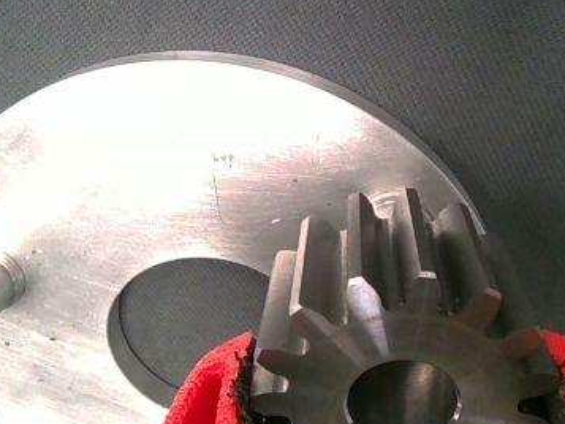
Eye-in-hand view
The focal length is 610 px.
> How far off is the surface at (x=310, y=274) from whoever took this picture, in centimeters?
Approx. 8.5 centimeters.
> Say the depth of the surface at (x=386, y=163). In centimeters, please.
Approx. 11.7 centimeters.
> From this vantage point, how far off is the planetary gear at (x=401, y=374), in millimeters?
Approx. 88 millimeters.
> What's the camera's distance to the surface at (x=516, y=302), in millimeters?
Approx. 79 millimeters.
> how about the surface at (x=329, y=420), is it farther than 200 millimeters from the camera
No.
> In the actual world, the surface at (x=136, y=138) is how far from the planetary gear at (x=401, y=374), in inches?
Approx. 2.7 inches.
